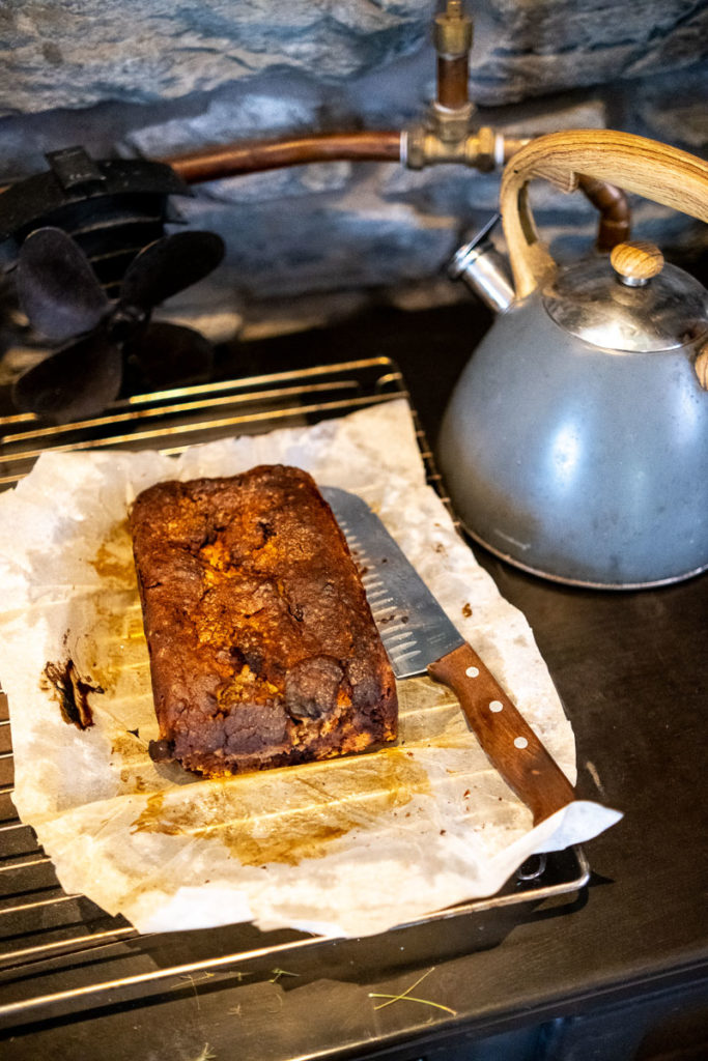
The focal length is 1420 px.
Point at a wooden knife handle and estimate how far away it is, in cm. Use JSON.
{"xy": [504, 734], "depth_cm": 86.9}
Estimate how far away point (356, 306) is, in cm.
122.2
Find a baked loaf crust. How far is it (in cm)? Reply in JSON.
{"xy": [257, 624], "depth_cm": 89.4}
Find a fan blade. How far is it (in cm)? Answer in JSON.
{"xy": [57, 285], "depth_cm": 98.3}
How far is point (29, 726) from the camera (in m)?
0.870
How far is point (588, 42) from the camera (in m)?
1.080
